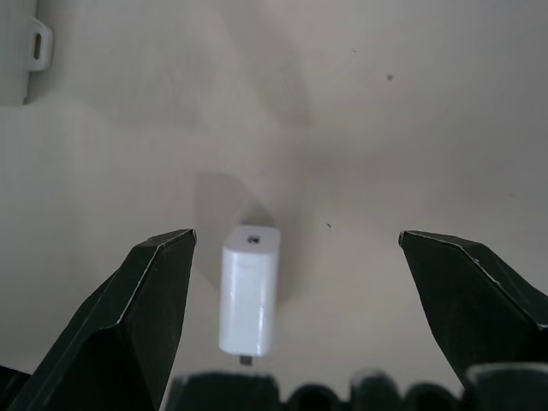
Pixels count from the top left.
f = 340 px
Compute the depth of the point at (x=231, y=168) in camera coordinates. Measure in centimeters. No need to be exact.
16

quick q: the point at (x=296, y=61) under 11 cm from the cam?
no

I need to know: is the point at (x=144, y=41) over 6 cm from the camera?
yes

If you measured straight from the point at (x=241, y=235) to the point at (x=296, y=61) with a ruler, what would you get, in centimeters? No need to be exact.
8

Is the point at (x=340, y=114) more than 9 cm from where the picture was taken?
yes

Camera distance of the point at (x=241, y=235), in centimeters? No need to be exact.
15

